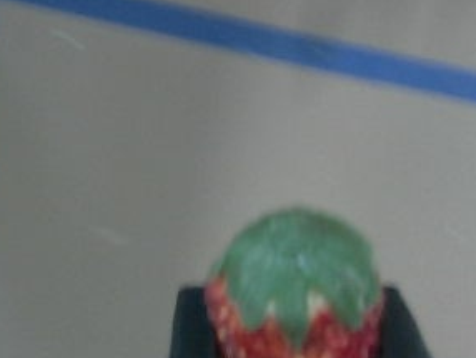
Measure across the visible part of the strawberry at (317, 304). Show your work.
Real size ≈ 3.0 cm
Edges: (213, 328), (382, 290)
Size in the image = √((382 − 213)² + (328 − 290)²) = 173 px
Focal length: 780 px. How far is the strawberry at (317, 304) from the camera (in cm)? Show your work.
Distance from the camera = focal length × real size ÷ size in the image = 780 × 3.0 ÷ 173 = 13.5 cm
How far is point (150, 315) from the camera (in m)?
0.251
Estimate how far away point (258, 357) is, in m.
0.131
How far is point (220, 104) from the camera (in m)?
0.224
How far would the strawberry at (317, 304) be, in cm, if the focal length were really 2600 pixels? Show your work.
Distance from the camera = focal length × real size ÷ size in the image = 2600 × 3.0 ÷ 173 = 45.1 cm
